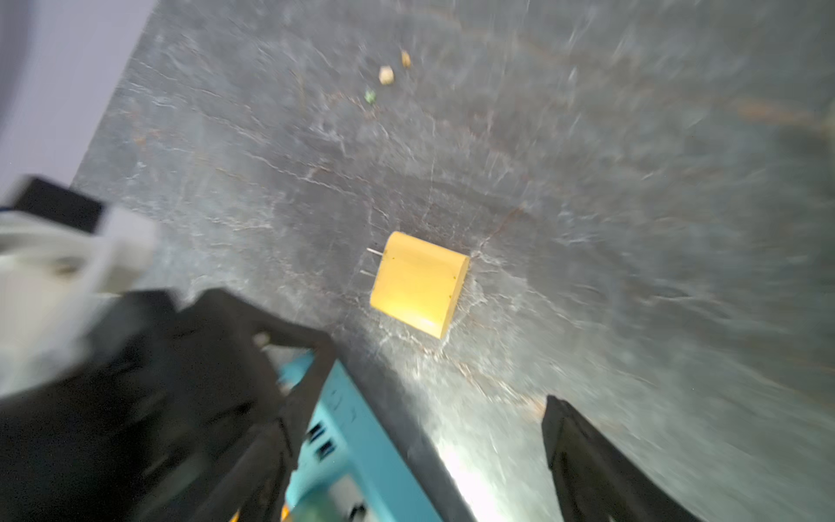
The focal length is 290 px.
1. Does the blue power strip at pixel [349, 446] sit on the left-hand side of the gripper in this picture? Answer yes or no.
yes
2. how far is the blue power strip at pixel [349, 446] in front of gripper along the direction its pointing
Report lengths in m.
0.023m in the pointing direction.
